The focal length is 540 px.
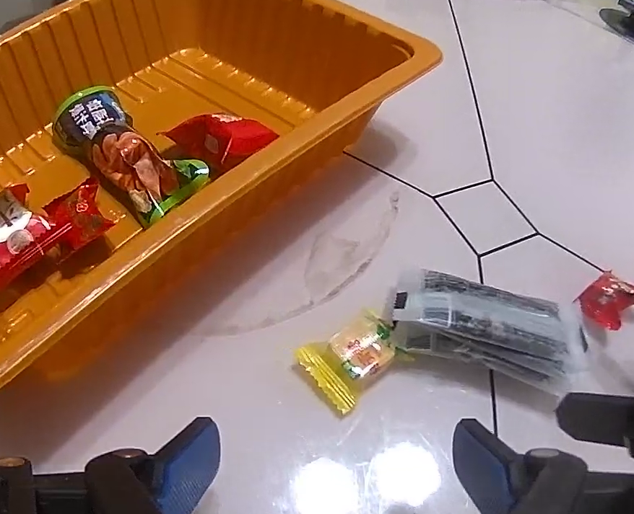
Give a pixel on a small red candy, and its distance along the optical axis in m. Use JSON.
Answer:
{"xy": [606, 299], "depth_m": 0.240}

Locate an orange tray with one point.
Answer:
(374,79)

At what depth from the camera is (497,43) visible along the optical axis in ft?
1.41

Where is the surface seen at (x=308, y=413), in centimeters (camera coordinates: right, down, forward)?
(-0.4, 6.4, 21.4)

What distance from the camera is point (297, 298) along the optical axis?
249 mm

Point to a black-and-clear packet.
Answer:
(489,327)

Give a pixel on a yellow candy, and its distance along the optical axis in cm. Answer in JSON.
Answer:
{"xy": [353, 355], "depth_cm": 21.8}

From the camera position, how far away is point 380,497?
19.4 centimetres

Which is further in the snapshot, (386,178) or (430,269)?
(386,178)

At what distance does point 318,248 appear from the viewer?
0.27m

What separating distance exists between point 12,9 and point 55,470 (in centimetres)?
130.6

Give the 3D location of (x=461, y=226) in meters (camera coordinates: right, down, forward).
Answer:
(0.078, -0.017, 0.285)

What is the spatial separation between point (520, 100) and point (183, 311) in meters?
0.29

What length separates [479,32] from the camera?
0.44 metres

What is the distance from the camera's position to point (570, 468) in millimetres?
87

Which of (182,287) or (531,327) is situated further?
(182,287)

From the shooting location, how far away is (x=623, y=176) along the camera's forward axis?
12.99 inches

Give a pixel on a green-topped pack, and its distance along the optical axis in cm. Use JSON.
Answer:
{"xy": [113, 151], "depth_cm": 26.3}

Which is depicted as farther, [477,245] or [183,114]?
[183,114]

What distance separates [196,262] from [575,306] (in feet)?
0.63

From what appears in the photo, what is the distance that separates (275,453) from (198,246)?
9.6 centimetres

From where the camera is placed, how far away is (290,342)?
235 mm
